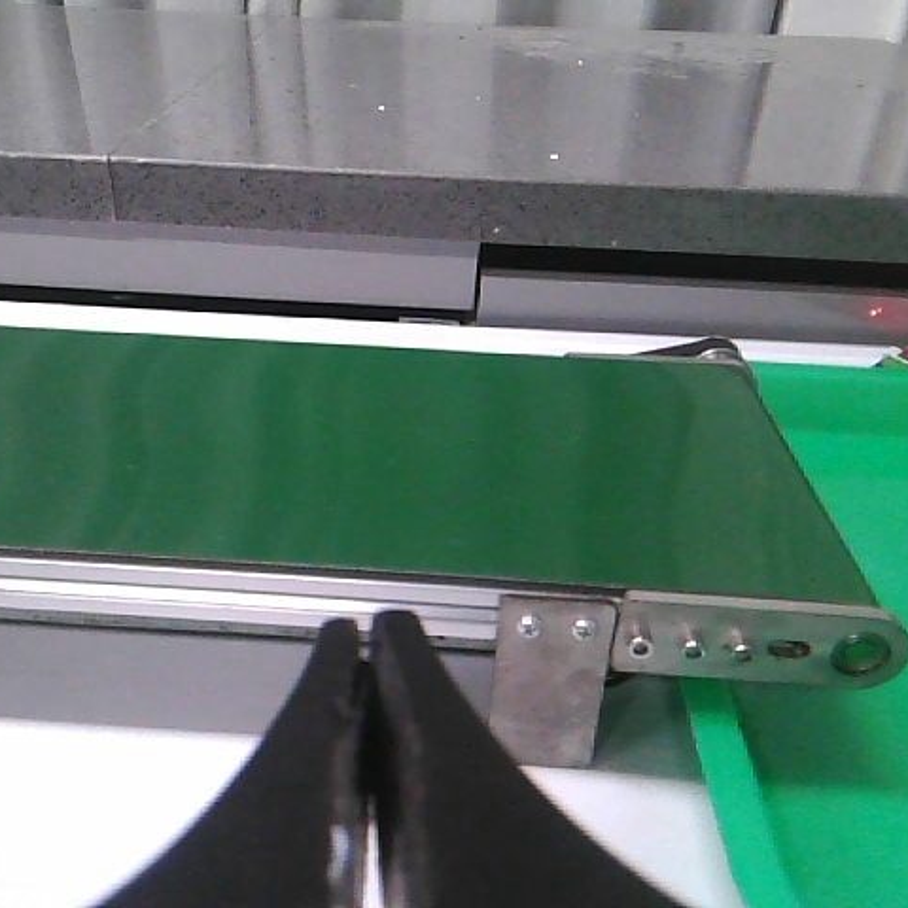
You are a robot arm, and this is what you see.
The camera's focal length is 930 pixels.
Check whether the width of the metal bracket at <551, 638> is under 7cm. Reply YES or NO.
Answer: YES
How far off is the metal bracket at <551, 638> from whoever took this picture? Measure in centimetres. Use a full sentence.
Answer: The estimated depth of the metal bracket at <551, 638> from the camera is 27.6cm.
What is the distance between the green tray at <842, 789> and the metal bracket at <551, 638>, measured point to point? Measure in centimetres. Use a full sentence.
Answer: A straight line from the green tray at <842, 789> to the metal bracket at <551, 638> would be 10.9cm long.
